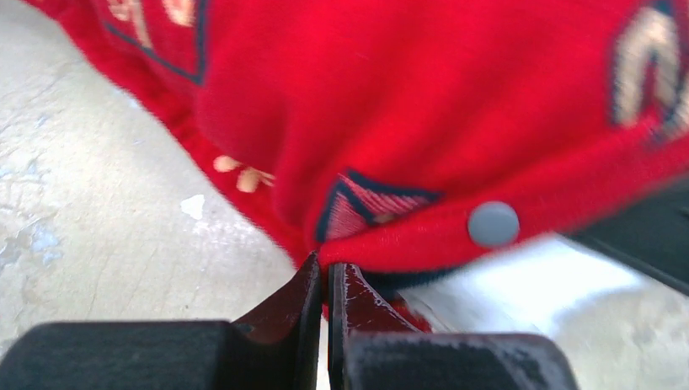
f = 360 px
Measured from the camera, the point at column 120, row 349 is 0.03 m away.
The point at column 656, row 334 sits 0.24 m from the camera.
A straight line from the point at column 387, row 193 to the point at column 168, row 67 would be 0.12 m long.
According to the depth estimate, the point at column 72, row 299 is 0.25 m from the camera.
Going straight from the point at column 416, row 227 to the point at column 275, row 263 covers 0.16 m.
